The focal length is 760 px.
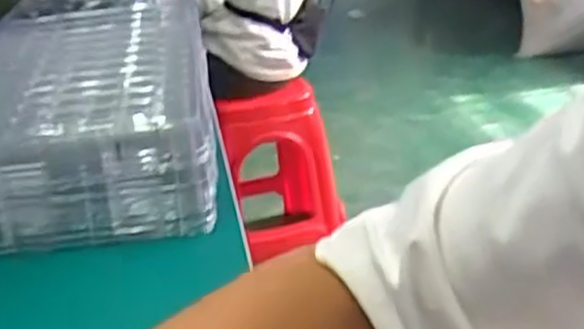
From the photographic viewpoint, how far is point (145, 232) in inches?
25.41

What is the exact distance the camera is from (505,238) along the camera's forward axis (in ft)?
0.896

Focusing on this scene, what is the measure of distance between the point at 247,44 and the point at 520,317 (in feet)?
4.940

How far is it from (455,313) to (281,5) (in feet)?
6.585

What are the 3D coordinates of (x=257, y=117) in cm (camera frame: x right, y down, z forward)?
(-8.4, -11.3, 182.9)

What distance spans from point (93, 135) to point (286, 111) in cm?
124.8

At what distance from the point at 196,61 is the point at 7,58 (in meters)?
0.216

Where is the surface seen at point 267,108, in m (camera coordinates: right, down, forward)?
(-0.059, -0.132, 1.806)

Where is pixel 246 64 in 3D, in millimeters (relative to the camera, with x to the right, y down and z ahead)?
(-105, -232, 1756)

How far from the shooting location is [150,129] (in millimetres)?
630

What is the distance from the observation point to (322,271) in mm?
317

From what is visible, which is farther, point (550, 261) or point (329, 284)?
point (329, 284)

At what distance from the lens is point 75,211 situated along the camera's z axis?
62.4cm

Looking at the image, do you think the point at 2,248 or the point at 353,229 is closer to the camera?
the point at 353,229

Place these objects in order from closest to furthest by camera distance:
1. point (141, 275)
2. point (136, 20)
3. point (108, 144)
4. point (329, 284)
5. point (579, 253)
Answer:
point (579, 253), point (329, 284), point (108, 144), point (141, 275), point (136, 20)

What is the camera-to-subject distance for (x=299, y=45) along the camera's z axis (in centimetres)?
190.4

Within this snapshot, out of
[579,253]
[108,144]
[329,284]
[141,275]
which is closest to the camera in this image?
[579,253]

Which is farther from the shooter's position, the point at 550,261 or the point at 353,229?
the point at 353,229

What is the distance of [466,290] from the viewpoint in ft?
0.936

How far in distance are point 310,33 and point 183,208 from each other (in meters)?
1.340

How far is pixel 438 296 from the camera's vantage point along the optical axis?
29.5 centimetres

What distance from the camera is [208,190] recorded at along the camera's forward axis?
0.645 metres

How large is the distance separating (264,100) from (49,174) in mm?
1219
